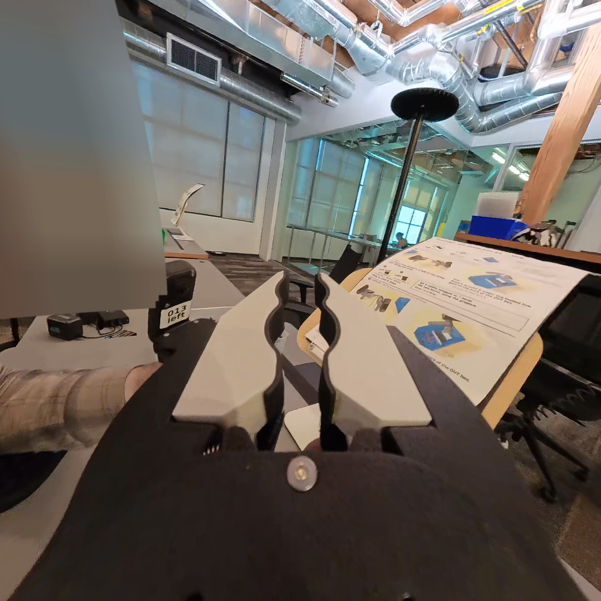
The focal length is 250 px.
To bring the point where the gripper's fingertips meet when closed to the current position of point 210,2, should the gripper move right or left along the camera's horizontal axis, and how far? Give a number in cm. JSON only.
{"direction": "left", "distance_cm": 84.3}

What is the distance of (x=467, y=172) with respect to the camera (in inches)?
188.61

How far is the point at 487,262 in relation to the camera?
49.7 cm

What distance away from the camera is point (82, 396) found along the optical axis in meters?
0.31

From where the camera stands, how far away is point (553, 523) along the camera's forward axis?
1176 millimetres

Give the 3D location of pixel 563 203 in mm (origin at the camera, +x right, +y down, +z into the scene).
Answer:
(3333, -1233, 3198)

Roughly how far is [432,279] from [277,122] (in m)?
5.70

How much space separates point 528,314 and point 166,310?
484 millimetres

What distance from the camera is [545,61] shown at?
2072mm

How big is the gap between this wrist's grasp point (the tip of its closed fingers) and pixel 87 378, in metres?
0.34

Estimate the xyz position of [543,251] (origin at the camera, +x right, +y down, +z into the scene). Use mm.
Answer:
(1106, -225, 1149)

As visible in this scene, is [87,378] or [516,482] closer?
[516,482]

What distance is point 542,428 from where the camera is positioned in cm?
182.6

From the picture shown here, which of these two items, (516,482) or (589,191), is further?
(589,191)

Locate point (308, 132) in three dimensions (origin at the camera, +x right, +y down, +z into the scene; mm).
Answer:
(145, -2941, 4408)

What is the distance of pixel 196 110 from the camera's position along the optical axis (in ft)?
14.26

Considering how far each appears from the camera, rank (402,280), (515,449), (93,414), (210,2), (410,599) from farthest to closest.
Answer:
(210,2) > (515,449) > (402,280) > (93,414) > (410,599)

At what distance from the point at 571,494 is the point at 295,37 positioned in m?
4.53

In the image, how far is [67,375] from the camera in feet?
1.09

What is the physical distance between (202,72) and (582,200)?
5151 millimetres

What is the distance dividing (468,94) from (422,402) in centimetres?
377.8

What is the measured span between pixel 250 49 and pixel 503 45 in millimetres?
3012

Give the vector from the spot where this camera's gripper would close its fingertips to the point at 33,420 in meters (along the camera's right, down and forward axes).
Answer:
(-0.322, 0.160, 0.151)

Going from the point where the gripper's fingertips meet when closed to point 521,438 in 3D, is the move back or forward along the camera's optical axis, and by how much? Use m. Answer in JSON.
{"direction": "forward", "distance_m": 1.515}

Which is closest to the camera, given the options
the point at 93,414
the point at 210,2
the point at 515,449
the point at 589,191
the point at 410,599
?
the point at 410,599

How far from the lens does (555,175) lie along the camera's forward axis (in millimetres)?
1882
